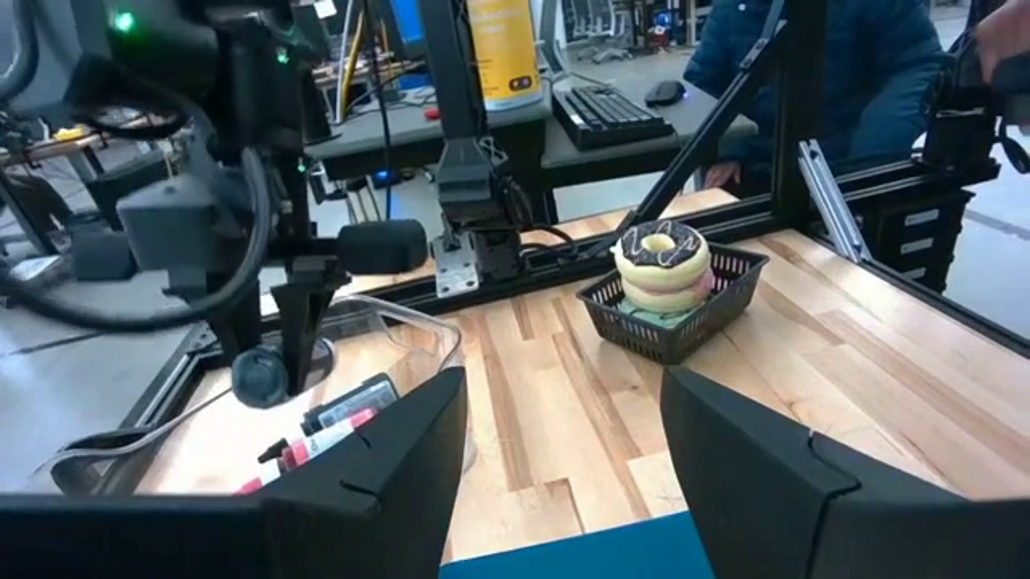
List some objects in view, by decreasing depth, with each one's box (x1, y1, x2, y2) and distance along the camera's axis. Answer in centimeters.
black computer mouse: [645, 80, 686, 108]; 104.2 cm
black keyboard: [552, 85, 674, 150]; 91.0 cm
yellow wipes canister: [467, 0, 542, 111]; 78.3 cm
black plastic basket: [578, 244, 769, 365]; 51.4 cm
donut plush toy: [612, 220, 715, 314]; 44.3 cm

